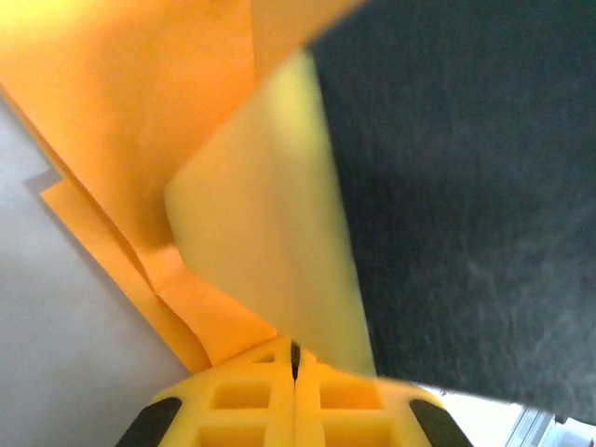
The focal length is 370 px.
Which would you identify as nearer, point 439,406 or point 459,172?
point 459,172

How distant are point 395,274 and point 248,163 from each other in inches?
0.77

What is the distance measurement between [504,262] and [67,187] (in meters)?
0.060

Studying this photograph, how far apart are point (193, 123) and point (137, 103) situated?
10mm

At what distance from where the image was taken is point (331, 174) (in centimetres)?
3.5

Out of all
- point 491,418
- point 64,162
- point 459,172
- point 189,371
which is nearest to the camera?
point 459,172

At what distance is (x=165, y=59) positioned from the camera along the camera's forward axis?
0.205 ft

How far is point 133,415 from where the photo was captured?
7.2cm

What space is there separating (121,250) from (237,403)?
0.123 feet

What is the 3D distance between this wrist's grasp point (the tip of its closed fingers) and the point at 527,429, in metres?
0.260

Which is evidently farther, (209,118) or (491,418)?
(491,418)

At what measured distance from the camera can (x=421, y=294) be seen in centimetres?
3.6

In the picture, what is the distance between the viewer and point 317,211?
0.119 feet

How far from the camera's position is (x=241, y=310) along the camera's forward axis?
0.264 feet

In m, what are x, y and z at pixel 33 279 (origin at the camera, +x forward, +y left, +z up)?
(0.057, 0.041, -0.008)

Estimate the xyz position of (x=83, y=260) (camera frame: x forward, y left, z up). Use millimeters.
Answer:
(61, 35, -6)

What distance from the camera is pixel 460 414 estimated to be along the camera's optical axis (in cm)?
17.8

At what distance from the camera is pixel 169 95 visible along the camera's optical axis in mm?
64

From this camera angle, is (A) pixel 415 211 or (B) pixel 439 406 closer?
(A) pixel 415 211

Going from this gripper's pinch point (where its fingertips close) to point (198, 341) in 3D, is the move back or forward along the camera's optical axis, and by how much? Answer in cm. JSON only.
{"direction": "back", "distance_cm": 1.7}

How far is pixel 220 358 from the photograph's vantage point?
0.080m

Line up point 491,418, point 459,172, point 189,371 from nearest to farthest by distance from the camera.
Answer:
point 459,172 → point 189,371 → point 491,418

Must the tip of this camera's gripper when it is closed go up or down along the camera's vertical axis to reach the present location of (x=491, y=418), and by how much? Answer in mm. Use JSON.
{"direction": "down", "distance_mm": 75}

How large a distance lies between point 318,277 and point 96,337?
0.048m

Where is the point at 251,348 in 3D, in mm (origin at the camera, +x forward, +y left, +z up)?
(85, 9, -28)

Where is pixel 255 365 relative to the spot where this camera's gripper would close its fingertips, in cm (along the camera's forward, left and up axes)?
(-1.7, 0.8, 0.5)
